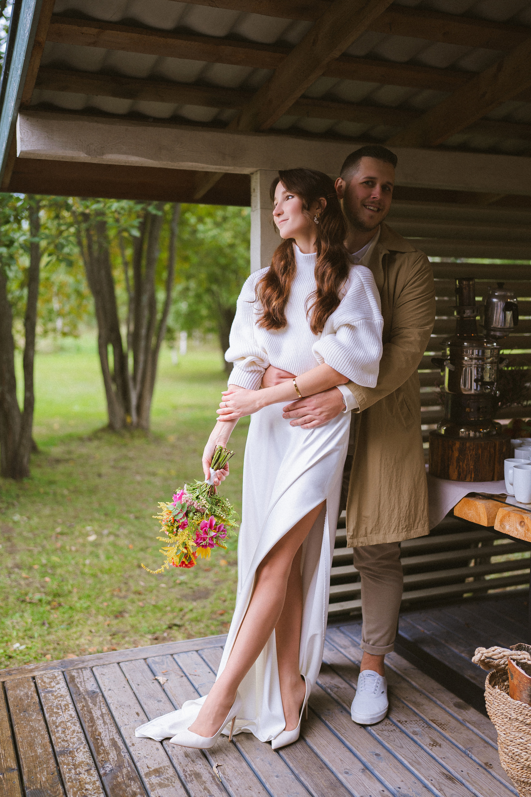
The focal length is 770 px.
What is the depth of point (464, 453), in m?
2.599
